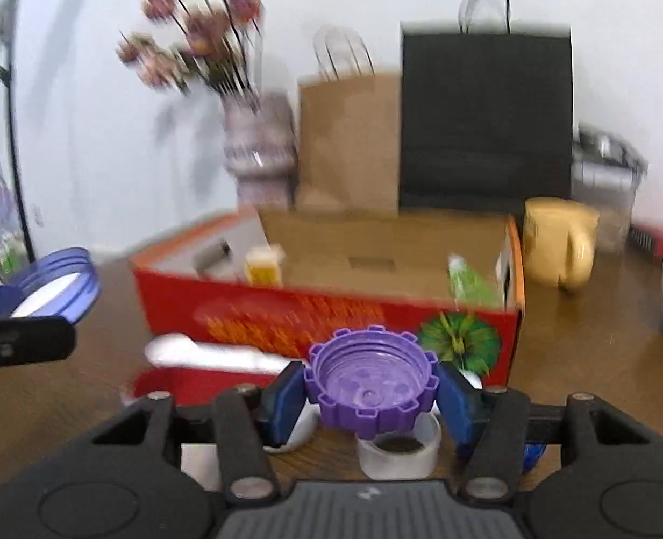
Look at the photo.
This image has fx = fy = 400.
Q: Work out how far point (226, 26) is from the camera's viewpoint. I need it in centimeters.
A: 54.2
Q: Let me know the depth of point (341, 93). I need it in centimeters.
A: 63.0
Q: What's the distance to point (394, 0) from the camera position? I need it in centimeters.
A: 57.6
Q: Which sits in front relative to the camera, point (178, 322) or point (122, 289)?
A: point (178, 322)
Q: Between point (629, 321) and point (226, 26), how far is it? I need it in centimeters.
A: 68.3
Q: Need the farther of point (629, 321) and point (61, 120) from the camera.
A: point (61, 120)
